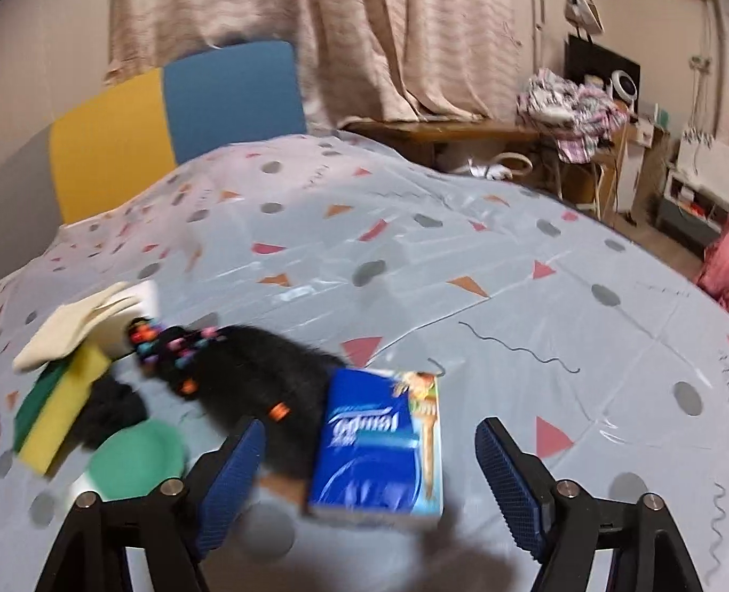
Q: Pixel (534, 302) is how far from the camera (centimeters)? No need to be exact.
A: Roughly 23 centimeters.
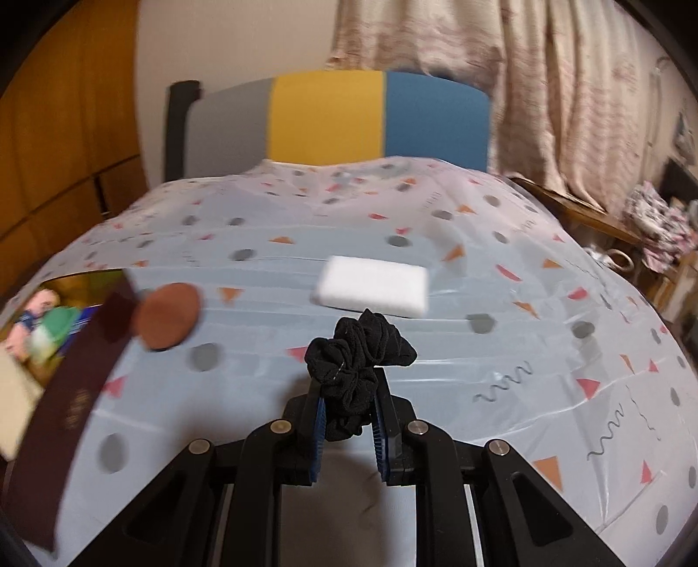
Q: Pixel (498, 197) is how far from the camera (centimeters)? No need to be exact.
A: Roughly 43 centimeters.
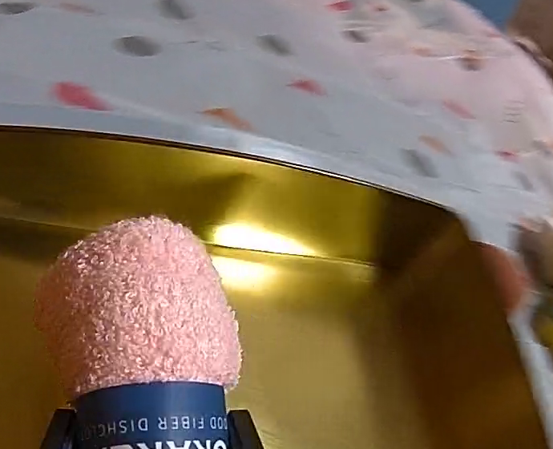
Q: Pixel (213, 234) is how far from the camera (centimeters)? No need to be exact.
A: Roughly 22 centimeters.
